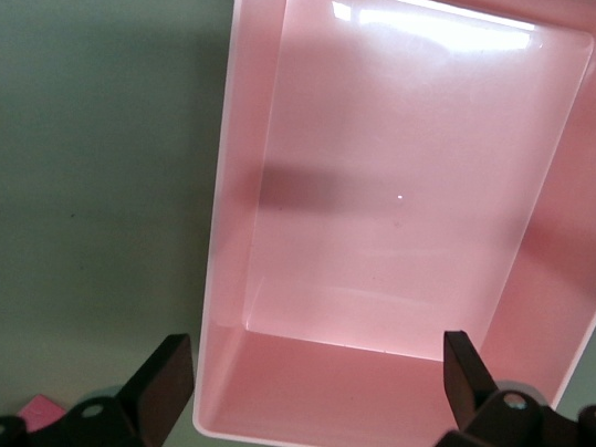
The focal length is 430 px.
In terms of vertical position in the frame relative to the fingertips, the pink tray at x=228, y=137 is further up.
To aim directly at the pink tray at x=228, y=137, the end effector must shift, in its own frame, up.
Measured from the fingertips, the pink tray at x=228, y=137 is 11.8 cm away.
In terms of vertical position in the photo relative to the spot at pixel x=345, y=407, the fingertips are further up.
